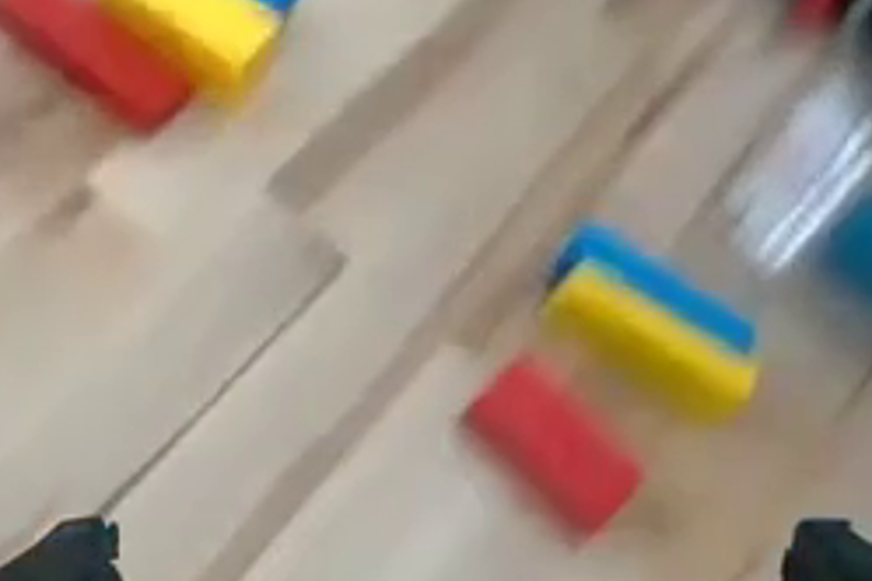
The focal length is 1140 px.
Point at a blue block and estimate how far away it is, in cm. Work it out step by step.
Pixel: (597, 243)
Edge pixels: (561, 250), (736, 313)
Span in the image = sqrt((736 - 561)^2 + (313 - 250)^2) = 186 px
Physical span ≈ 6.8 cm
Distance from the camera = focal length * physical span / span in the image = 1140 * 6.8 / 186 = 41.7 cm
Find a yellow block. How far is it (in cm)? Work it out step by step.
Pixel: (635, 337)
Edge pixels: (555, 287), (743, 401)
Span in the image = sqrt((743 - 555)^2 + (401 - 287)^2) = 220 px
Physical span ≈ 7.8 cm
Distance from the camera = focal length * physical span / span in the image = 1140 * 7.8 / 220 = 40.4 cm
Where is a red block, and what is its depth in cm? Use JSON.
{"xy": [43, 12], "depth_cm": 40.3}
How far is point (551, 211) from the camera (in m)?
0.445
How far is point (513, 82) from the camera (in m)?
0.468
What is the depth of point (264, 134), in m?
0.424
